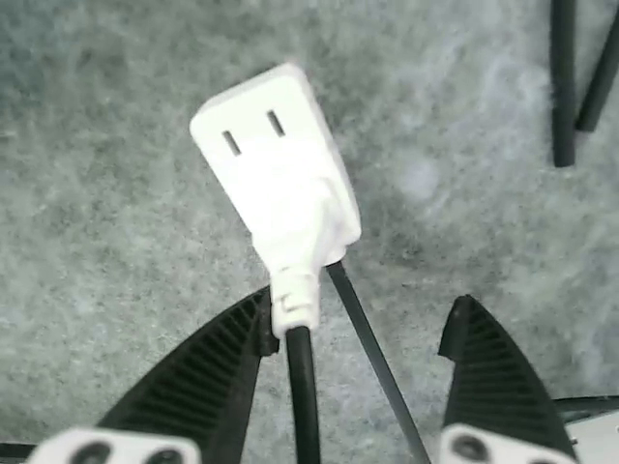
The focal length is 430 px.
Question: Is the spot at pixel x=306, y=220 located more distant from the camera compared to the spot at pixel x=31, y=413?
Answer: No

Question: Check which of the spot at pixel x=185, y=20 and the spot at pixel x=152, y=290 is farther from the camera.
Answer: The spot at pixel x=152, y=290

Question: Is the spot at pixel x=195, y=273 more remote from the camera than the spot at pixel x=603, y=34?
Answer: Yes

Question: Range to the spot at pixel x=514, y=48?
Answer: About 11.5 cm

